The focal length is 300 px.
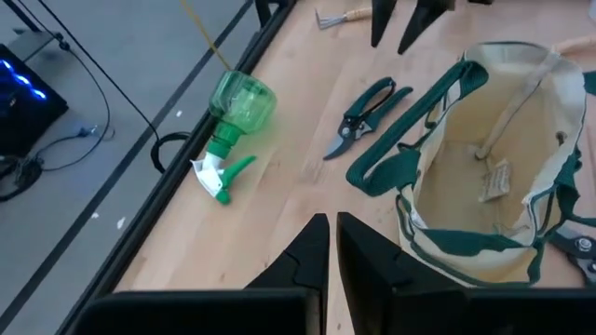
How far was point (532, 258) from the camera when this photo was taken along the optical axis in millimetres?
184

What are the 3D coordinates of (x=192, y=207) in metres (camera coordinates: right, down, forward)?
(-0.145, 0.049, 0.403)

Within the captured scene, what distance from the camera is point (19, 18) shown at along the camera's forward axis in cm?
261.7

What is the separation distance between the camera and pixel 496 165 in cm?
33.5

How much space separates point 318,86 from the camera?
19.34 inches

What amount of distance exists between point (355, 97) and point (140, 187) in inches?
56.61

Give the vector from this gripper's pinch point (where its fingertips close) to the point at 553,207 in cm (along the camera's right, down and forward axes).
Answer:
(15.6, 0.5, 8.7)

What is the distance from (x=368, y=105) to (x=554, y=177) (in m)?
0.282

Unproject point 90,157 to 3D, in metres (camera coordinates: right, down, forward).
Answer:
(-1.230, -0.076, 1.754)

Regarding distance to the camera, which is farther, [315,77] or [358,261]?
[315,77]

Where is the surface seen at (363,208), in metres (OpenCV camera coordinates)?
(0.075, 0.045, 0.358)

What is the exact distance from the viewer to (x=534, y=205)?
0.180 meters

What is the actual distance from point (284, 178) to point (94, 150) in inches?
72.40

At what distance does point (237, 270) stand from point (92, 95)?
7.683 ft

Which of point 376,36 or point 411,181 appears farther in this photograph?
point 376,36

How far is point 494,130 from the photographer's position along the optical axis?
324mm

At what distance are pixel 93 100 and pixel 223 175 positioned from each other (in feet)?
7.200

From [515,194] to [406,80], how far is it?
24.0 centimetres

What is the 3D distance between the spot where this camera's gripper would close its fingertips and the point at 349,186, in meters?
0.275

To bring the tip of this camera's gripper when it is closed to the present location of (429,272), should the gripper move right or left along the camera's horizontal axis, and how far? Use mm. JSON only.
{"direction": "right", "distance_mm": 17}

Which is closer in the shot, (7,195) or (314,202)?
(314,202)

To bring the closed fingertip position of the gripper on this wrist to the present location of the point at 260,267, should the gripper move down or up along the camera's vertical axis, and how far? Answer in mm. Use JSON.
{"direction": "down", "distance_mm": 91}

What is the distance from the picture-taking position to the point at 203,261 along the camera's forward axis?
35.6 centimetres

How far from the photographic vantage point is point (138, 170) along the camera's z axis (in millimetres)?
1622

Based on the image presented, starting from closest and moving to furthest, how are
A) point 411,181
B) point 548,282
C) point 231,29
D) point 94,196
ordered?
point 411,181
point 548,282
point 94,196
point 231,29

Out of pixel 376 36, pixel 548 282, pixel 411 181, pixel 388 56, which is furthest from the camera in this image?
pixel 388 56

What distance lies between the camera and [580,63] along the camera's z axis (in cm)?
42.2
